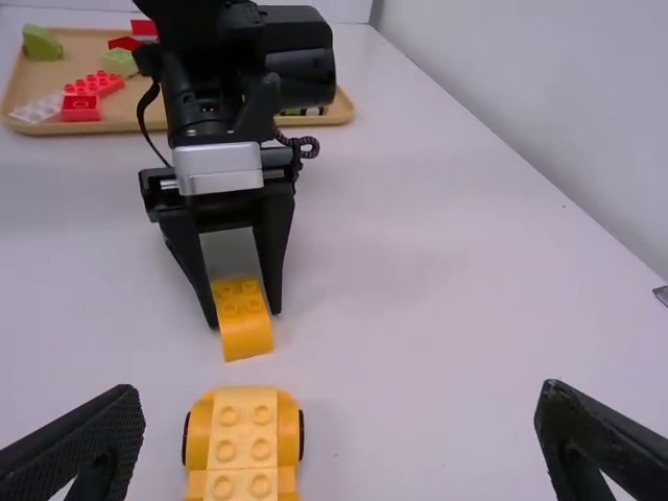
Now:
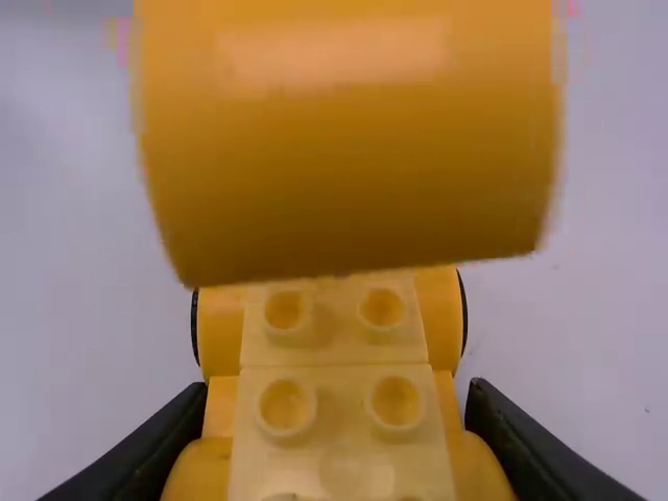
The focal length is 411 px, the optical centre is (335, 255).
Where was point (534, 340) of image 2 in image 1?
[328, 401]
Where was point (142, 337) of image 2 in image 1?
hidden
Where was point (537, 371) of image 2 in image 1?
[329, 416]
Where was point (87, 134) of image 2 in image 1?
[48, 328]
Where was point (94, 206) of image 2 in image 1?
[72, 379]
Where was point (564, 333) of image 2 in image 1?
[341, 394]
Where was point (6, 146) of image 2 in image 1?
out of view
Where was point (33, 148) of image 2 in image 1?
[13, 346]
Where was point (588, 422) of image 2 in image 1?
[351, 434]
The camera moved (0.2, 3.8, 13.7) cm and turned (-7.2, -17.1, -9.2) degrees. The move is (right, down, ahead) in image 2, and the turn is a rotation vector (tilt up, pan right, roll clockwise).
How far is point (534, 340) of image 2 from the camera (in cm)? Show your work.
In image 1: (328, 401)
Lens distortion: small
With the camera's turn undone = (328, 401) rotated by (7.2, 17.1, 9.2) degrees = (432, 355)
Parallax in x = 432 − 534 = -102 px
Pixels from centre = 432 − 335 = 97 px
Depth = (focal length × move right − pixels from centre × move ahead) / parallax = (411 × 0.2 − 97 × 13.7) / (-102) = (82.2 − 1328.9) / (-102) = -1246.7 / (-102) = 12.2 cm
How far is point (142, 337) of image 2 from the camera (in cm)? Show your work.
In image 1: hidden, so can't triangulate
Depth by eye ≈ 11.6 cm
